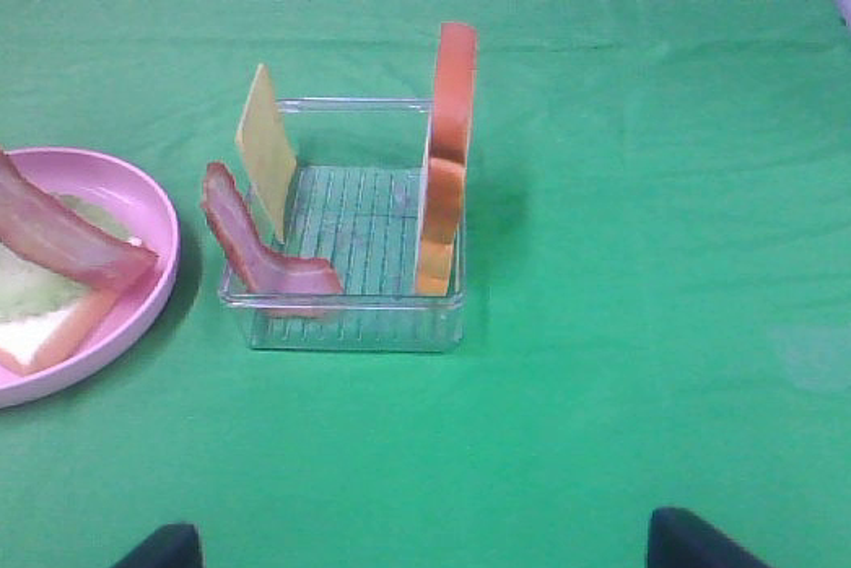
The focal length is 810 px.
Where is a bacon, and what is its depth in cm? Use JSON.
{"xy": [21, 215], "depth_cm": 45.6}
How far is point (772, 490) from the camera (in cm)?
40.7
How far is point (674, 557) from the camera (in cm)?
10.8
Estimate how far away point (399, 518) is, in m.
0.400
